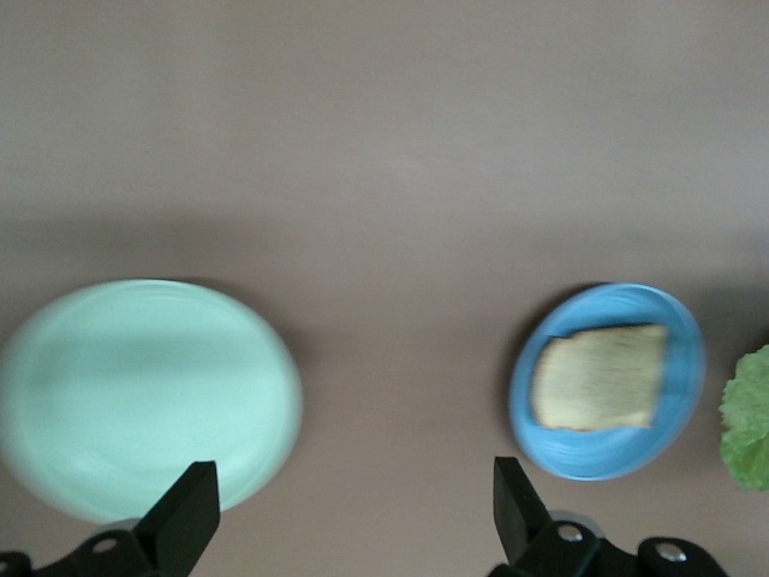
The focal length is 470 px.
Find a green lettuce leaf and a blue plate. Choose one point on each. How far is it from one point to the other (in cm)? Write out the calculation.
Green lettuce leaf: at (746, 393), depth ≈ 45.5 cm
Blue plate: at (594, 456), depth ≈ 46.2 cm
Gap in the image plane ≈ 16.1 cm
Depth gap = 46.2 − 45.5 = 0.7 cm
Total distance = √(gap in the image plane² + depth gap²) = √(16.1² + 0.7²) = 16.1 cm
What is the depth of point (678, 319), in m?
0.445
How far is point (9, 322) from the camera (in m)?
0.337
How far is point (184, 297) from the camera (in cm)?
34.4
